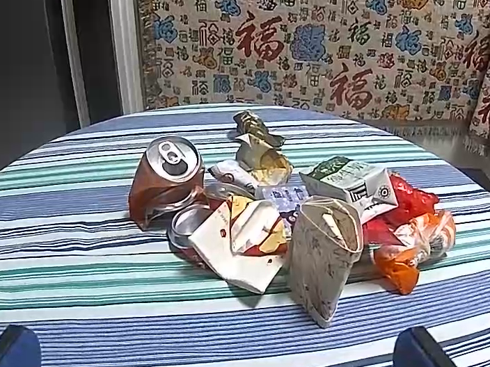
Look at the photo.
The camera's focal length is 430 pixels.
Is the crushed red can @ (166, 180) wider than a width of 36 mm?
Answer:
yes
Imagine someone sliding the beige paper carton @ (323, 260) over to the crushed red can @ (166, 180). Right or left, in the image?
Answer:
left
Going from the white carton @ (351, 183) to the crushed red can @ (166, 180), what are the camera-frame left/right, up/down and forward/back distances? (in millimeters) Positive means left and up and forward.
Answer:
[+156, +4, +43]
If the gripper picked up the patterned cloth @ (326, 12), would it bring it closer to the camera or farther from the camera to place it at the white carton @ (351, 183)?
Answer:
closer
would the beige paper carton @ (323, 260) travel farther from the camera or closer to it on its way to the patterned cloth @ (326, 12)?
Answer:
farther
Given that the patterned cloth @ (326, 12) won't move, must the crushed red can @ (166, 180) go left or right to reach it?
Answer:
right
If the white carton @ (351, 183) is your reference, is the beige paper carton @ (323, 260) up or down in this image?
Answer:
down
